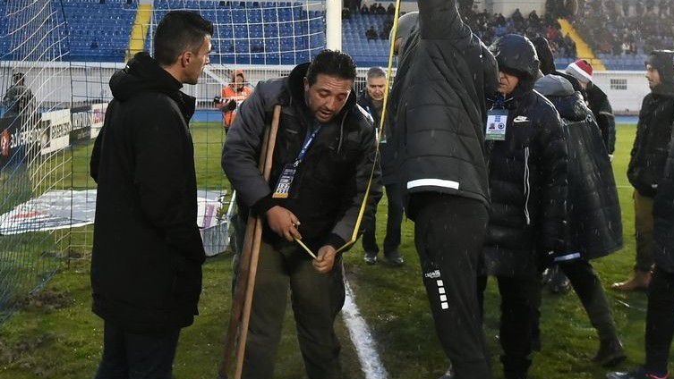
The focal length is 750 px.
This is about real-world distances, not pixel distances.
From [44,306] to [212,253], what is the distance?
6.16 feet

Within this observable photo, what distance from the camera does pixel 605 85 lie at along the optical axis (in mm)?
27501

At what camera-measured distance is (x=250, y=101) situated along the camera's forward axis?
3443 millimetres

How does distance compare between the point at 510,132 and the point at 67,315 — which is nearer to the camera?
the point at 510,132

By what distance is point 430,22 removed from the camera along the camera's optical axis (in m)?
2.93

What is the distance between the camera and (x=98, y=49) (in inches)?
484

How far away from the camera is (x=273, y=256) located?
347 centimetres

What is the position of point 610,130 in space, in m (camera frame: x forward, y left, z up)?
(6.53, -2.44, 0.52)

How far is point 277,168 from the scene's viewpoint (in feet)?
11.4

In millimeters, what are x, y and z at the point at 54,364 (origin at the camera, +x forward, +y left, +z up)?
(4463, 1614, -1001)

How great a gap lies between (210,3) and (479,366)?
908 cm

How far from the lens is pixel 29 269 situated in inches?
243

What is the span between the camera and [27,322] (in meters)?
5.20

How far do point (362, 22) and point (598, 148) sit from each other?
2581cm

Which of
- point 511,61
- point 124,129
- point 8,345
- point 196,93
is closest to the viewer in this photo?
point 124,129

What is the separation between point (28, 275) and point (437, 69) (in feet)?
14.2

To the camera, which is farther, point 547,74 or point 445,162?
point 547,74

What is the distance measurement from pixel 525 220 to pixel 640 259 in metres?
2.77

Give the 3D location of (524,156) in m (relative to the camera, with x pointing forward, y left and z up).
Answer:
(3.63, -0.92, 0.16)

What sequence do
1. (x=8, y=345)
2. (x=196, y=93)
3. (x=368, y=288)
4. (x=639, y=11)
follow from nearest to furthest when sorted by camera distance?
1. (x=8, y=345)
2. (x=368, y=288)
3. (x=196, y=93)
4. (x=639, y=11)

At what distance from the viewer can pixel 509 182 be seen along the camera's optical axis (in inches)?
144

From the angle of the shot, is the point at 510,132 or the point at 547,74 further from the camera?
the point at 547,74

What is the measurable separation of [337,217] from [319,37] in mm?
2999
